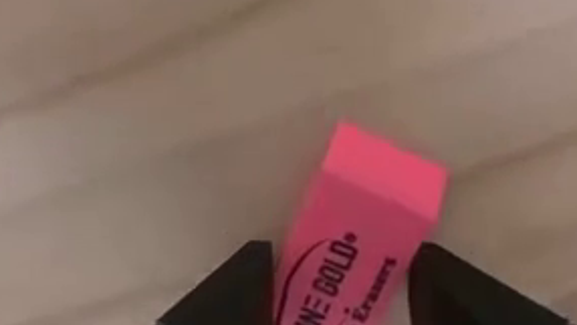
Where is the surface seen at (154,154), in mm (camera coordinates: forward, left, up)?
(106, 22, 1)

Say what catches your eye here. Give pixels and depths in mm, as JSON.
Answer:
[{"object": "pink eraser", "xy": [350, 273], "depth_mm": 100}]

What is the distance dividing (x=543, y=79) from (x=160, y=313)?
74 millimetres

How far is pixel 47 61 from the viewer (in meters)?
0.102

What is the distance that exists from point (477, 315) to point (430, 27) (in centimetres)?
4.3

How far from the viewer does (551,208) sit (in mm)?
106

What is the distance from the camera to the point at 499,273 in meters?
0.109

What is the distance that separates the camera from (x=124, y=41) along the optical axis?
100 mm

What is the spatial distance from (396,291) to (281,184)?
0.025 m

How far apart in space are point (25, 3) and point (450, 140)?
6.9cm

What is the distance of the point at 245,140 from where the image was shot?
10.4 centimetres

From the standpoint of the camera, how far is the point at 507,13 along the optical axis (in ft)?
0.317

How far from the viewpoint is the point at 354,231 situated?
0.322ft

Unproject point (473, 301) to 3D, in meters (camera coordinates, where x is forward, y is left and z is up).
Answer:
(0.083, -0.023, -0.018)

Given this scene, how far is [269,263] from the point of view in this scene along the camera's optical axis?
0.099 m
